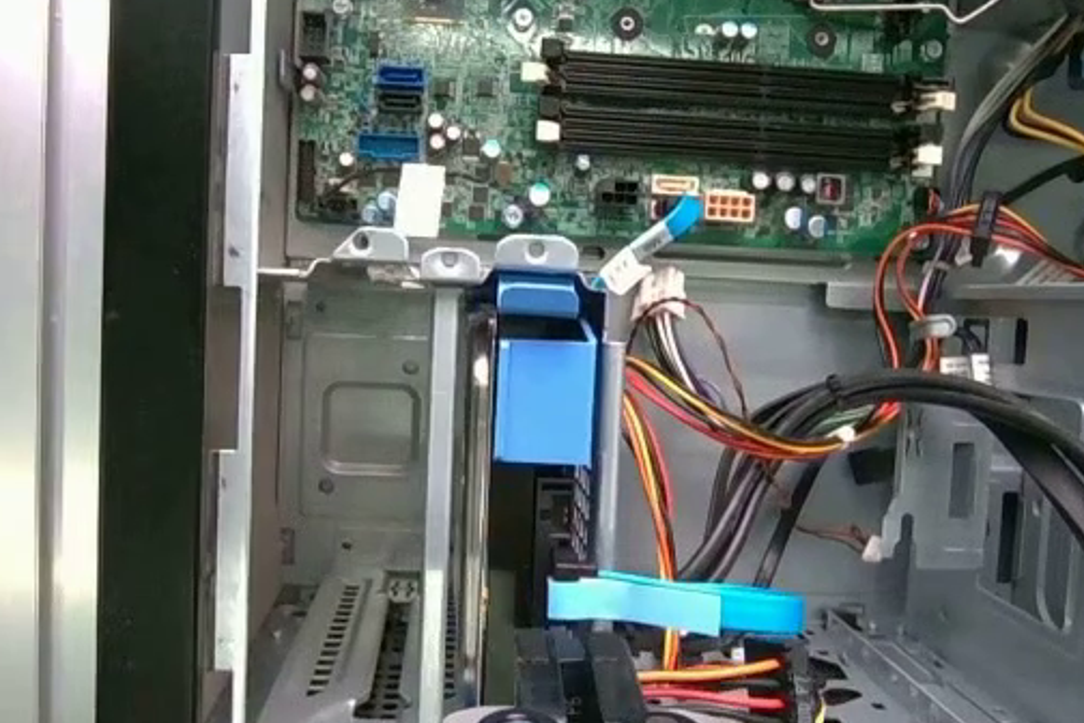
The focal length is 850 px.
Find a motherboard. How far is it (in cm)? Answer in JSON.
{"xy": [549, 11], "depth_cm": 31.4}
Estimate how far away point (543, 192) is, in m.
0.31
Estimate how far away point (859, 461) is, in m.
0.34
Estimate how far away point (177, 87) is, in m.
0.16
